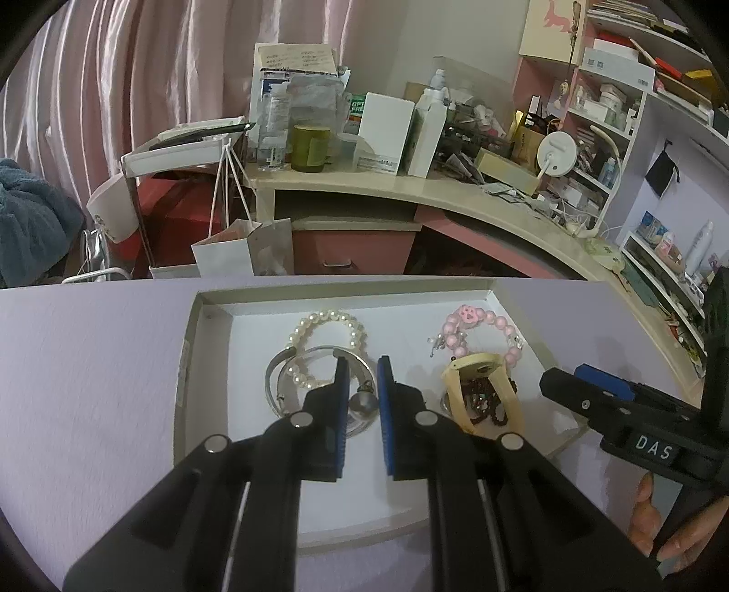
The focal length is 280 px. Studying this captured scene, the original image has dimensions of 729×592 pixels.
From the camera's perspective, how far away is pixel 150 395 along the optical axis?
0.152 meters

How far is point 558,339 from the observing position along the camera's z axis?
275 millimetres

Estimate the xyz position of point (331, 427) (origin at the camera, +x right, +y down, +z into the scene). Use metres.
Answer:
(-0.010, 0.040, 0.080)

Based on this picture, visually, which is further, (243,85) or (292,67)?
(243,85)

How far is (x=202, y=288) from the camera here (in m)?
0.240

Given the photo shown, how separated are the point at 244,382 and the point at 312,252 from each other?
47.1 cm

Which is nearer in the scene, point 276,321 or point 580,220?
point 276,321

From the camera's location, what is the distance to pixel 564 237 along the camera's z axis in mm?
605

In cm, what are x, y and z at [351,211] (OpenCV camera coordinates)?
(-2.7, -19.5, 61.7)

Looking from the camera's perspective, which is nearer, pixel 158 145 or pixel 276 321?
pixel 276 321

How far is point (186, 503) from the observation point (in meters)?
0.044

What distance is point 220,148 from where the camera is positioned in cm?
37.5

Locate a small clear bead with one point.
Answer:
[361,405]

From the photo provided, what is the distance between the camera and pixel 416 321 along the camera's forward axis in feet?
0.837

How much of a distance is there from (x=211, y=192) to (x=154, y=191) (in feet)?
0.461

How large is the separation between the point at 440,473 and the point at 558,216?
90.1 centimetres

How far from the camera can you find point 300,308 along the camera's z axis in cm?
23.6

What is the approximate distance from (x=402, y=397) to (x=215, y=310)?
0.603 feet
